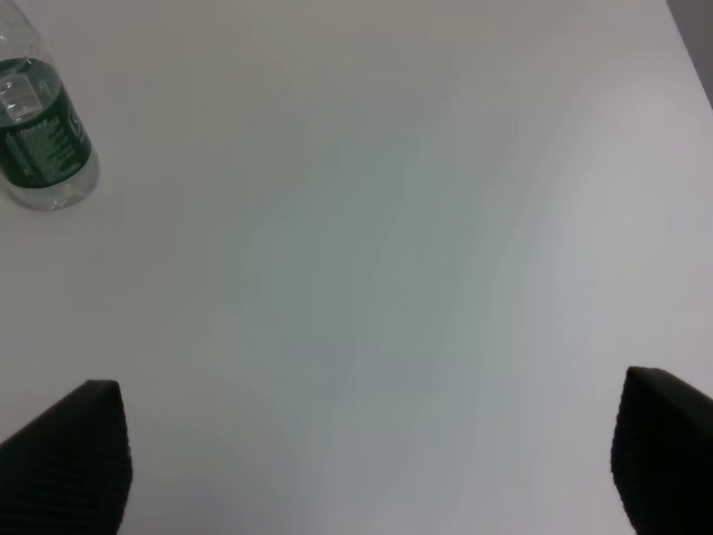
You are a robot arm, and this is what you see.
Let me know the depth of the point at (x=74, y=193). Answer in inches.

15.2

In terms of distance from the camera, does the point at (x=252, y=326) exceed the point at (x=442, y=511)?

yes

Of the point at (x=396, y=135) and the point at (x=400, y=348), which has the smaller depth?

point at (x=400, y=348)

nearer the camera? the point at (x=350, y=93) or the point at (x=646, y=392)

point at (x=646, y=392)

Give the 3D distance separating the point at (x=400, y=348) and the point at (x=442, y=511). Answer in inches.

3.4

